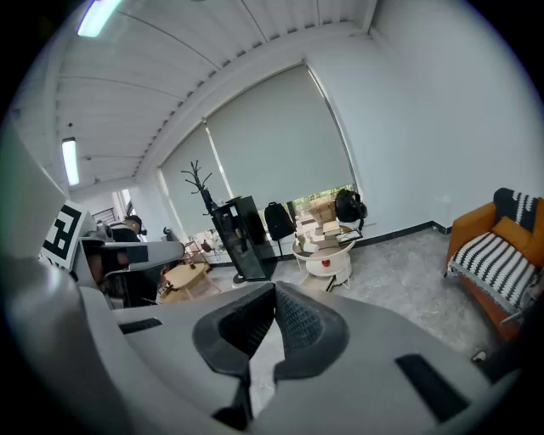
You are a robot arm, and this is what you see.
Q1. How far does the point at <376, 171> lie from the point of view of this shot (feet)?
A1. 4.0

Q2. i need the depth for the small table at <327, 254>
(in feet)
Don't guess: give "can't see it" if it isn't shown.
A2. 3.2

